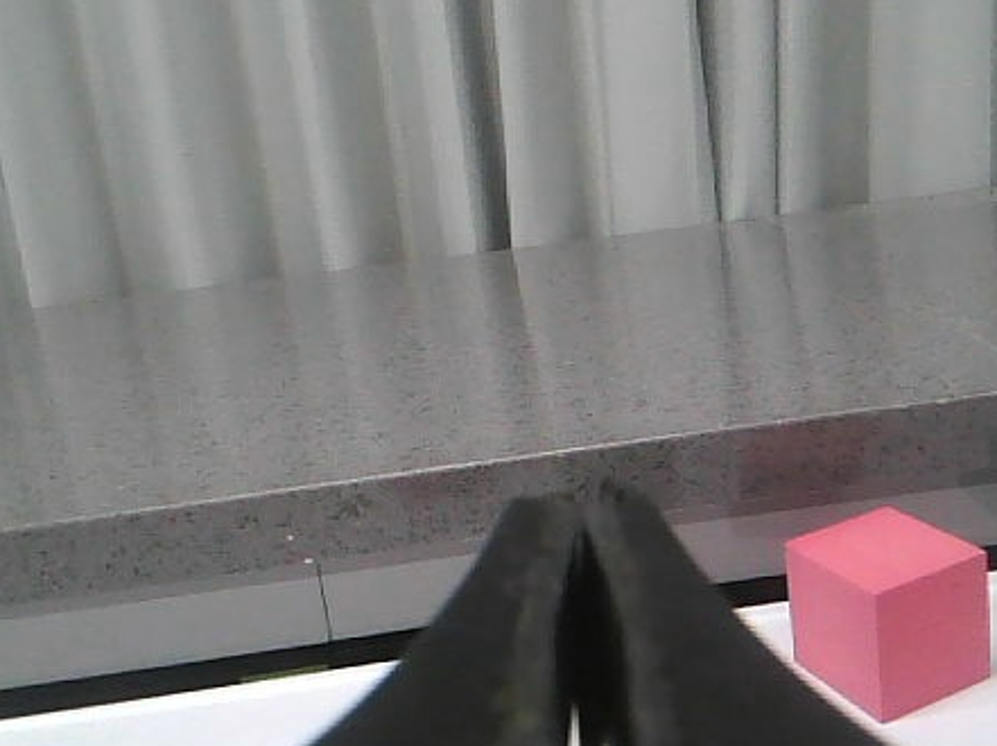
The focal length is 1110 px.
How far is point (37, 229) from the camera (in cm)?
116.2
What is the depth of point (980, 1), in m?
1.152
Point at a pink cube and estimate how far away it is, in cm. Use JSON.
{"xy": [887, 591], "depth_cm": 45.4}
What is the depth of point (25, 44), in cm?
113.9
